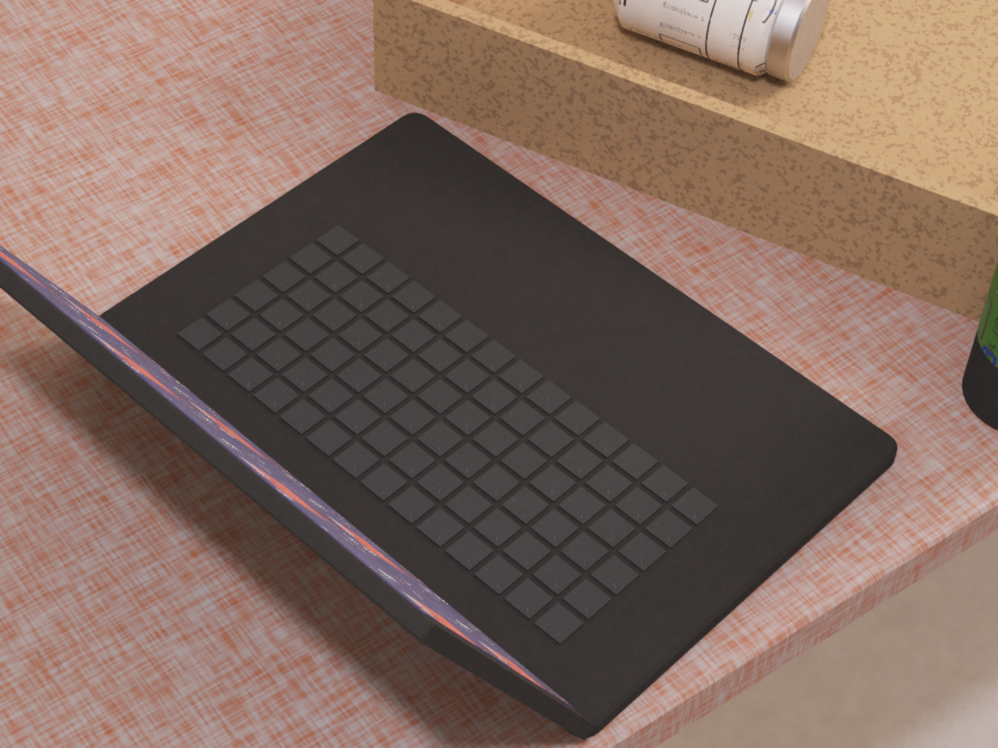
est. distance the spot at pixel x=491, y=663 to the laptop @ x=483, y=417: 25.6 centimeters.
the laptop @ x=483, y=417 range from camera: 104.4 centimeters.
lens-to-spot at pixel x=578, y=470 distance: 102.4 centimeters.
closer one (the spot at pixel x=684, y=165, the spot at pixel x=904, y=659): The spot at pixel x=684, y=165.
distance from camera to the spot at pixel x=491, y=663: 80.3 centimeters.
